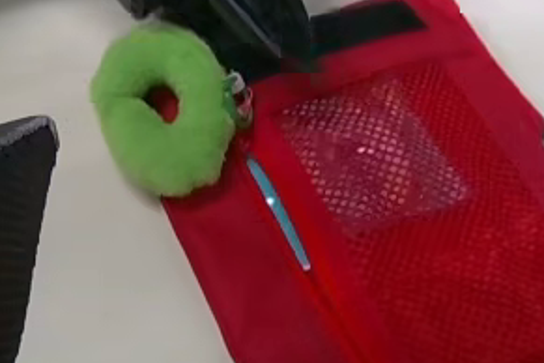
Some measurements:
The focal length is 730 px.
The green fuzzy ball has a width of two inches.
